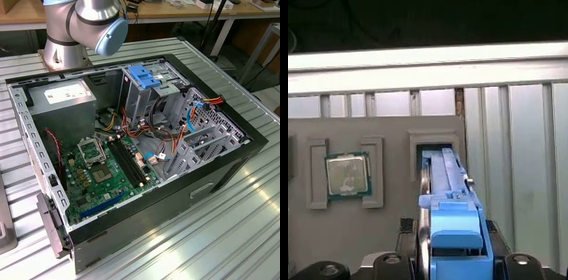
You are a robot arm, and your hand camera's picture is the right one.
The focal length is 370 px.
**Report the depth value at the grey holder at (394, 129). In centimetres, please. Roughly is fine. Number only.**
32

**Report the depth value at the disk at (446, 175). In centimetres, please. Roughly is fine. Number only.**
19

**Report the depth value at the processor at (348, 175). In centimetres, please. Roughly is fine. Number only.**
30

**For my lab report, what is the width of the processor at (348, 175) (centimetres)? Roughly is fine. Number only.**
4

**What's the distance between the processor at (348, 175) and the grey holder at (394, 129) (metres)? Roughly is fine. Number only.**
0.05

